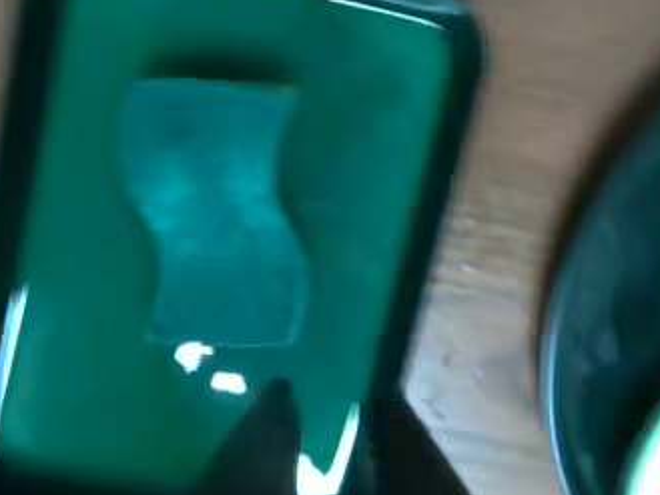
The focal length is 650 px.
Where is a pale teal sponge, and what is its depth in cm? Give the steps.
Location: (217, 223)
Opposite edges: (204, 80), (224, 346)
Size in the image = √((224 − 204)² + (346 − 80)²) = 267 px
True size ≈ 11.6 cm
Depth = focal length × true size ÷ size in the image = 650 × 11.6 ÷ 267 = 28.2 cm
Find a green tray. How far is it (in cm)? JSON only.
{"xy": [3, 321], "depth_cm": 29.8}
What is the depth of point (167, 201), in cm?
27.6
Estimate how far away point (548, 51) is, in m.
0.311
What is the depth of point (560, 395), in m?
0.325
